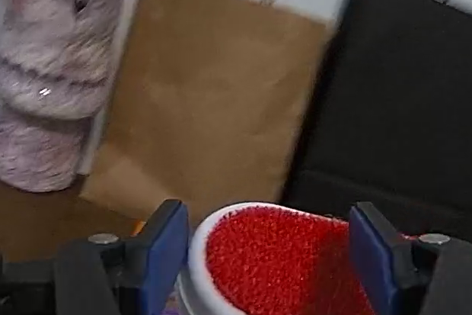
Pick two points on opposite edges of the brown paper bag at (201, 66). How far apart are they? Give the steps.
Real size ≈ 20.7 cm
Edges: (125, 43), (307, 99)
Apparent size = √((307 − 125)² + (99 − 43)²) = 190 px
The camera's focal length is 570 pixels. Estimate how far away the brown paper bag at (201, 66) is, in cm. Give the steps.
Distance = focal length × real size ÷ apparent size = 570 × 20.7 ÷ 190 = 62.1 cm
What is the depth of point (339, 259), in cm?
14.9
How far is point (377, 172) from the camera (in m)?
0.554
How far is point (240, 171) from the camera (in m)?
0.586
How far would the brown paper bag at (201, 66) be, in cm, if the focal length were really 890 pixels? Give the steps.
Distance = focal length × real size ÷ apparent size = 890 × 20.7 ÷ 190 = 97.0 cm
